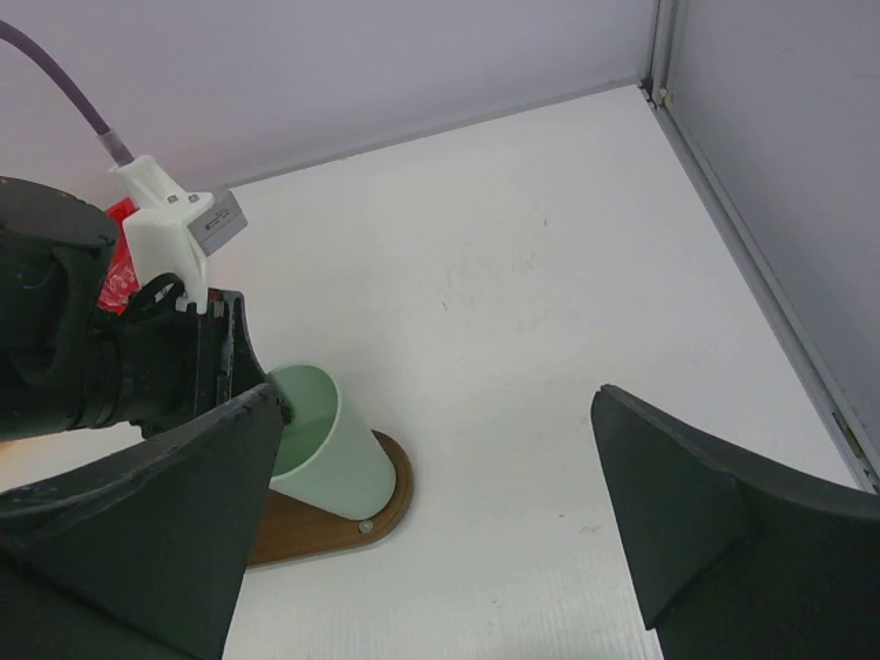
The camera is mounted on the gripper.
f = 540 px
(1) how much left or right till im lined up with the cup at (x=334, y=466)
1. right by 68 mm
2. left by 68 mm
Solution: 2
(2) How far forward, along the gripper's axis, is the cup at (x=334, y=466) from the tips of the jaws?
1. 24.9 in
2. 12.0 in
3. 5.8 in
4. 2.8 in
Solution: 4
